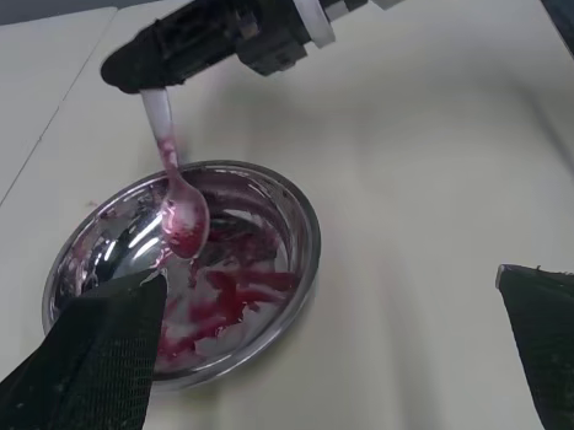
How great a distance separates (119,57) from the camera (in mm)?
259

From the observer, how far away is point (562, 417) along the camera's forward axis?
0.08 metres

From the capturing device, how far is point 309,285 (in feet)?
0.71

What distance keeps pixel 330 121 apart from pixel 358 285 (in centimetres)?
13.5

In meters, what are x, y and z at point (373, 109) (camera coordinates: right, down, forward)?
(0.058, -0.070, 0.328)

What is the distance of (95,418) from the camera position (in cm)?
6.5

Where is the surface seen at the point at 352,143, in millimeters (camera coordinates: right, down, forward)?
(41, -45, 309)

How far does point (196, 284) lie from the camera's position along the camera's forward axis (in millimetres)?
249

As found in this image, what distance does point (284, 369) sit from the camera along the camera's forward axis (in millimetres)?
213

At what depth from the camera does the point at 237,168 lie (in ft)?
0.87

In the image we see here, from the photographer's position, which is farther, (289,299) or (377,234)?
(377,234)

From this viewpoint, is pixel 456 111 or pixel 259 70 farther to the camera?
pixel 456 111

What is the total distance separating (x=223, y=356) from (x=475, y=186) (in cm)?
16.3

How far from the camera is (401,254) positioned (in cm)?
24.3

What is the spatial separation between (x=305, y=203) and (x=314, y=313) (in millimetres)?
54

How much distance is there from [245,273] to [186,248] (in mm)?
39

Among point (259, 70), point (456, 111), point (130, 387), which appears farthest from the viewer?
point (456, 111)

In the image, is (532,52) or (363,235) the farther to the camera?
(532,52)

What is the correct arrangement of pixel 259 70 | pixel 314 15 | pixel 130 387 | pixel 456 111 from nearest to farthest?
pixel 130 387 < pixel 314 15 < pixel 259 70 < pixel 456 111

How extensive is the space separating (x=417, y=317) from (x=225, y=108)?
0.22 m

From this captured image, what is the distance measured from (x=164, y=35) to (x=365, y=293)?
15.9cm

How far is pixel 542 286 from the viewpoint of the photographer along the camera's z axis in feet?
0.27

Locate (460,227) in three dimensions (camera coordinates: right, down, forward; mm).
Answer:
(89, 7, 248)
